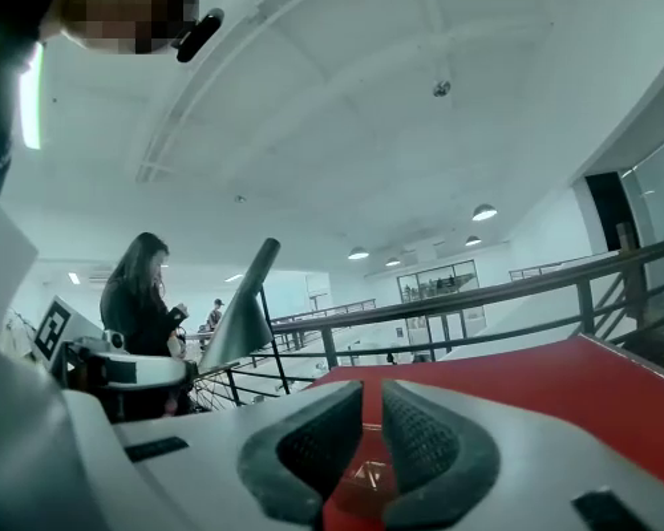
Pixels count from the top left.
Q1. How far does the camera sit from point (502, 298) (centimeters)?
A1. 70.0cm

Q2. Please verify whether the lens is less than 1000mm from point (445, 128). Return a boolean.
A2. False

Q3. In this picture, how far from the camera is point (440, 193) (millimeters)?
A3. 4804mm

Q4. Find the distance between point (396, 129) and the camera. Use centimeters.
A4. 290.6cm

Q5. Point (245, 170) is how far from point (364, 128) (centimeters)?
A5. 218.8cm

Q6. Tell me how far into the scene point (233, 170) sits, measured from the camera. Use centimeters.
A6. 335.9cm

